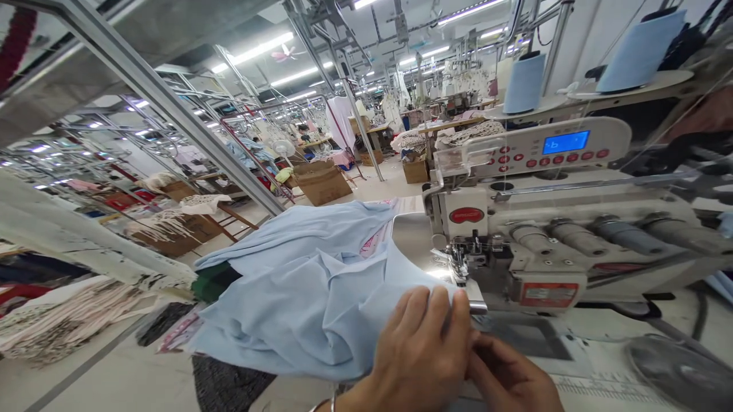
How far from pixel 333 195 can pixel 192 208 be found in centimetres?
125.7

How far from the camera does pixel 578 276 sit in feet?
0.637

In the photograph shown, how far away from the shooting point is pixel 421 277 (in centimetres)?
24.0

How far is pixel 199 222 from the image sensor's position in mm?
2001

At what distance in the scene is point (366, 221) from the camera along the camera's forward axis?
50.2 centimetres

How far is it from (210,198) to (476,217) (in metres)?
2.050

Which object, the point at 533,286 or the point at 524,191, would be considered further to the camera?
the point at 533,286

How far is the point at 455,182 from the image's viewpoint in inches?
6.41

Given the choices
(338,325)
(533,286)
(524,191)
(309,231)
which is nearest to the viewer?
(524,191)

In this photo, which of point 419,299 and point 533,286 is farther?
point 533,286

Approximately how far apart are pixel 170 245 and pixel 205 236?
12.80 inches

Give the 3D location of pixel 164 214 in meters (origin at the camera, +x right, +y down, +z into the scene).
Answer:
(-2.321, 0.138, 1.977)

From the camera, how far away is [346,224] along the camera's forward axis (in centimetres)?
48.2

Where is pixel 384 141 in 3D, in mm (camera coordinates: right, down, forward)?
(212, -1796, 3852)

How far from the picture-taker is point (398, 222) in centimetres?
34.9

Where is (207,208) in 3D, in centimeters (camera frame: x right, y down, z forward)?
(-136.7, 3.7, 146.7)

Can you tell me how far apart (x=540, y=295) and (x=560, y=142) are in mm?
236

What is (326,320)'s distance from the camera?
0.271m

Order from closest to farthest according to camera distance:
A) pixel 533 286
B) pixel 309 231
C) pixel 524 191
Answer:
pixel 524 191 < pixel 533 286 < pixel 309 231

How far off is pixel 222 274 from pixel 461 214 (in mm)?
540

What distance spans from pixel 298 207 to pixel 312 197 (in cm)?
162.3

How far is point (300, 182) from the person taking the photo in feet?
6.608

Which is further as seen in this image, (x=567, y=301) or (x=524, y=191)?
(x=567, y=301)
